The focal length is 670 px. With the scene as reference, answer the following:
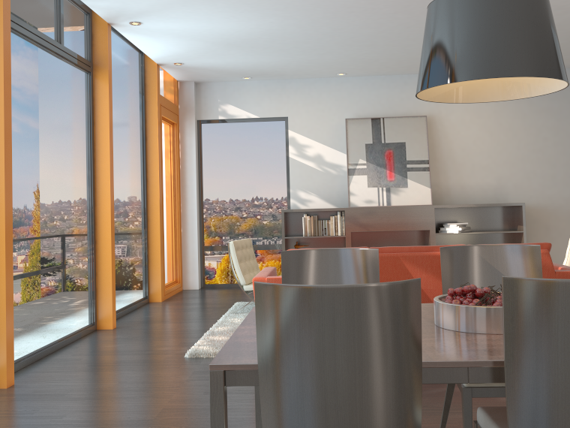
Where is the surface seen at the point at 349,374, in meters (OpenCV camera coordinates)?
(0.17, 0.43, 1.80)

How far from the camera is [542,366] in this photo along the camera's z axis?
5.93ft

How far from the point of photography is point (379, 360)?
1810 millimetres

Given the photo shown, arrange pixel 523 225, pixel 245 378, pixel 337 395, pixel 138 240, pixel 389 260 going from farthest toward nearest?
pixel 523 225 → pixel 138 240 → pixel 389 260 → pixel 245 378 → pixel 337 395

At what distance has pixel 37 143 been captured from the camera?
5572 mm

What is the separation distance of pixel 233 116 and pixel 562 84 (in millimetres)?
7896

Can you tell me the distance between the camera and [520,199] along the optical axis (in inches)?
388

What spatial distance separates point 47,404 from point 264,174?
6351 mm

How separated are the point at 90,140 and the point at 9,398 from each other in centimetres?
308

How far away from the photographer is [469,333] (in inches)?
94.1

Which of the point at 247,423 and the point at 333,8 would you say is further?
the point at 333,8

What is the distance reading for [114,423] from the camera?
3.78 m

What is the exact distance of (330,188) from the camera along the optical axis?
33.0 feet

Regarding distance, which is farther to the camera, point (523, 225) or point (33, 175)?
point (523, 225)

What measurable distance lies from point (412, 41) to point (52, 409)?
5839 millimetres

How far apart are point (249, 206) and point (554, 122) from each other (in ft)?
15.6

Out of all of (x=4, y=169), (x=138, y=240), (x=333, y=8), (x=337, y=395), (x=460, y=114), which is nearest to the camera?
(x=337, y=395)

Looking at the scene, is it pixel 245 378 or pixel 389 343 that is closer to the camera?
pixel 389 343

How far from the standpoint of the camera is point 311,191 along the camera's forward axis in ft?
33.0

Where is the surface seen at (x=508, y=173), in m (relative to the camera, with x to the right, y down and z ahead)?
(3.34, -0.61, 9.87)

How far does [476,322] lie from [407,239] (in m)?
7.02

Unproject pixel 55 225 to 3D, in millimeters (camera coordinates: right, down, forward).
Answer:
(-2035, 101, 5933)

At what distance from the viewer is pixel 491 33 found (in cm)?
230
